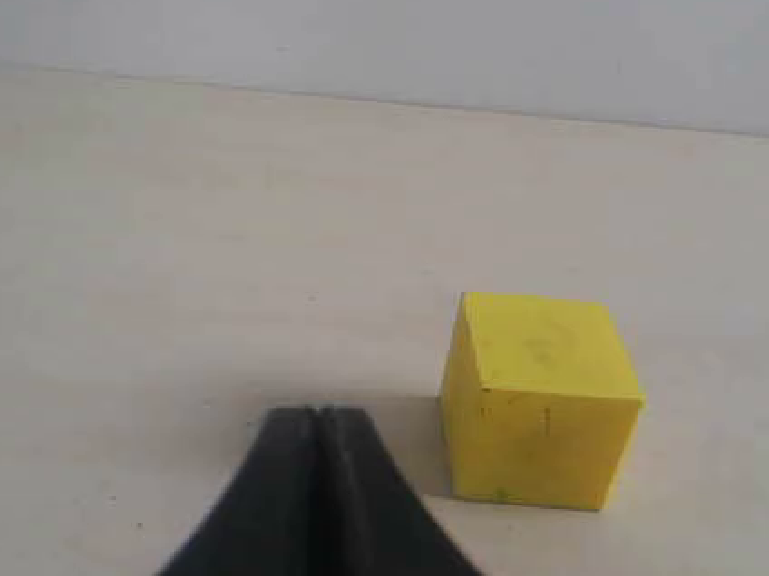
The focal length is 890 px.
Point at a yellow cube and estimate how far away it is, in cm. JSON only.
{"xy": [541, 399], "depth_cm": 32.7}
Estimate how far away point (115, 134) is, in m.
0.59
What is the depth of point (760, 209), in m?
0.56
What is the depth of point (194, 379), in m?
0.40
